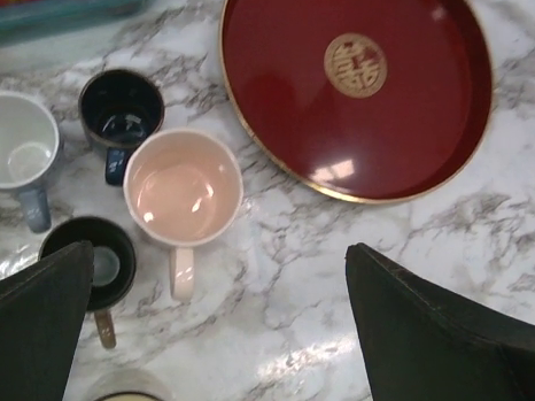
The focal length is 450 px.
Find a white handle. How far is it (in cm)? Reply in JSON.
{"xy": [181, 255], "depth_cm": 32.9}
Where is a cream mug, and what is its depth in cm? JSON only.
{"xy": [184, 191], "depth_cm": 41.5}
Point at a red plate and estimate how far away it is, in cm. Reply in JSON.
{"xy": [355, 56], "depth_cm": 47.5}
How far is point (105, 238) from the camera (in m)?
0.36
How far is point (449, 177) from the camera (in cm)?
45.1
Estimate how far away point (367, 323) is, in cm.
12.6
